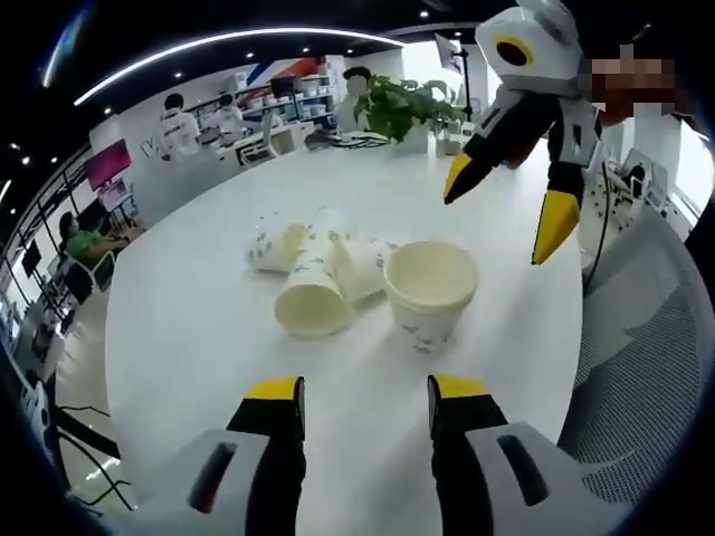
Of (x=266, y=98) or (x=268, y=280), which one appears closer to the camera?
(x=268, y=280)

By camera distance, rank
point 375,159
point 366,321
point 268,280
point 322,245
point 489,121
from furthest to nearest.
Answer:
point 375,159
point 268,280
point 322,245
point 366,321
point 489,121

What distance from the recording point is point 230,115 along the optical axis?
8.808ft

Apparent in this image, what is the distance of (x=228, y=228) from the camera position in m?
0.487

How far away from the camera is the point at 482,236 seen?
35.5 centimetres

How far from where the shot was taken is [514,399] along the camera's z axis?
16.4 centimetres

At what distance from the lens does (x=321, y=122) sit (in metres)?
4.415

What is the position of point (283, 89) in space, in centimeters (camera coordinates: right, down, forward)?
(-133.7, -295.1, 297.0)

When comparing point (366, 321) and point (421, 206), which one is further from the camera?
point (421, 206)

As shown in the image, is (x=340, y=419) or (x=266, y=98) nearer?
(x=340, y=419)

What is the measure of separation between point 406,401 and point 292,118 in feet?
14.714

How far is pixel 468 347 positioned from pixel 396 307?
11.0 cm

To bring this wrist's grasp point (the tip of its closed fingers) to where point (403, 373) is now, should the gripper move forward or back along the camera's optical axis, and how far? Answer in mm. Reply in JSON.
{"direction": "forward", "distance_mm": 84}

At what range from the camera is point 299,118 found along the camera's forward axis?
134.41 inches

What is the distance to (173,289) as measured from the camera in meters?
0.342

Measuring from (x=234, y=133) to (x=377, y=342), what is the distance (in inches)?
152.42

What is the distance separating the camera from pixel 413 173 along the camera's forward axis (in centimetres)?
59.7

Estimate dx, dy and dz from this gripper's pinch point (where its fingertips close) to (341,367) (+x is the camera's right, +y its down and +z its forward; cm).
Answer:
(-1.9, 5.1, 9.6)

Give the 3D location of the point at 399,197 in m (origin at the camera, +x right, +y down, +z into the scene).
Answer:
(0.077, -0.148, 0.487)

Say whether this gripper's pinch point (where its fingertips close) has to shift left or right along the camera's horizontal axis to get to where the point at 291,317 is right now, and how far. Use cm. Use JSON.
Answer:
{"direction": "left", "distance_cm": 7.1}

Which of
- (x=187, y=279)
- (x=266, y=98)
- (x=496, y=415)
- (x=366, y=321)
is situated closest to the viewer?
(x=496, y=415)

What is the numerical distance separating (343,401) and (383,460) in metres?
0.069

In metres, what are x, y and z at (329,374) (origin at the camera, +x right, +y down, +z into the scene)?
(-0.034, 0.107, 0.216)

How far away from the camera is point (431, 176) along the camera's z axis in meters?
0.567

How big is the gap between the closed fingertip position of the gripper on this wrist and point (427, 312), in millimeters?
57

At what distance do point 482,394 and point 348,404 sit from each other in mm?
149

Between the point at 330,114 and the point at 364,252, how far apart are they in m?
5.442
